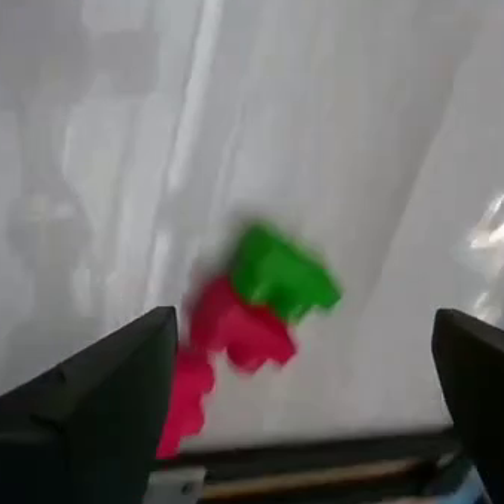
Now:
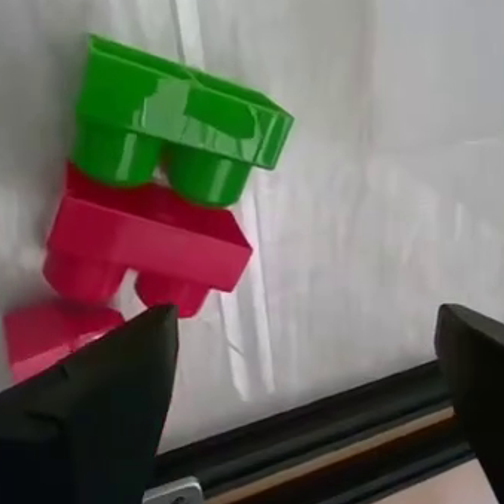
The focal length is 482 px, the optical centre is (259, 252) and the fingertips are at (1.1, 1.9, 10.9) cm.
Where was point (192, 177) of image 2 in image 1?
[284, 304]
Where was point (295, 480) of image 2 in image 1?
[279, 487]
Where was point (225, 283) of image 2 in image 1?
[280, 359]
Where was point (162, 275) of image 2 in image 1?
[243, 346]
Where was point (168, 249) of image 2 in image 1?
[251, 329]
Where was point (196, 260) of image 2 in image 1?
[264, 342]
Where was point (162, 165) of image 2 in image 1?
[274, 295]
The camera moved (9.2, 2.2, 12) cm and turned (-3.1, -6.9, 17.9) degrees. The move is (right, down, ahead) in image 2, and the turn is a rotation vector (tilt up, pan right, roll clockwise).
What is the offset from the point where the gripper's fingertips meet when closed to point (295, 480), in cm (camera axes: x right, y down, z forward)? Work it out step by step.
In image 1: (279, 487)
Lens distortion: small
Without the rotation = (279, 487) rotated by (3.1, 6.9, -17.9) degrees = (403, 434)
Shift in x = 403 - 295 = 108 px
Pixels from centre = 403 - 259 = 144 px
Depth = (focal length · move right - pixels from centre · move ahead) / shift = (482 · 9.2 - 144 · 12) / 108 = (4434.4 - 1728) / 108 = 2706.4 / 108 = 25.1 cm
Right of the camera ≈ 1.9 cm
Down from the camera ≈ 12.0 cm
From the fingertips = (right, down, depth) - fingertips = (1.9, 12.0, 25.1) - (1.1, 1.9, 10.9) = (0.8, 10.1, 14.2) cm
Is that point where the fingertips would close? no
